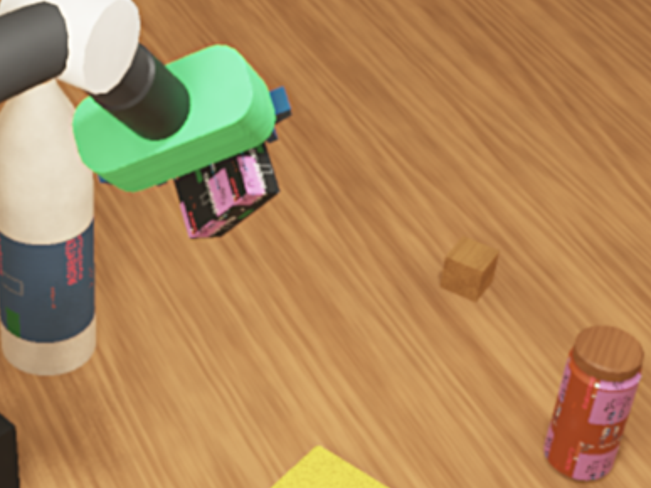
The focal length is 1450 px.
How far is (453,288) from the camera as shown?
1.445 metres

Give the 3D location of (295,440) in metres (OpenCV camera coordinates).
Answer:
(-0.027, 0.172, 1.275)

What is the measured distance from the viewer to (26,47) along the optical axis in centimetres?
70.0

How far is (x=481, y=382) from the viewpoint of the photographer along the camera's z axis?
1.352 m

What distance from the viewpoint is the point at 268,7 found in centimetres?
185.3

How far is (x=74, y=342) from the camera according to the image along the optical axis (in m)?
1.297

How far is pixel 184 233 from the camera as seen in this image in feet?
4.871

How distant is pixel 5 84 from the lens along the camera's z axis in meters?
0.689

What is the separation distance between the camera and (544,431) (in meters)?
1.311

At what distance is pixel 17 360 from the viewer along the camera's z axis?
1305mm

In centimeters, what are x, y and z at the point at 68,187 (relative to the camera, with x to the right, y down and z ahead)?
(-21.2, -4.7, 118.5)
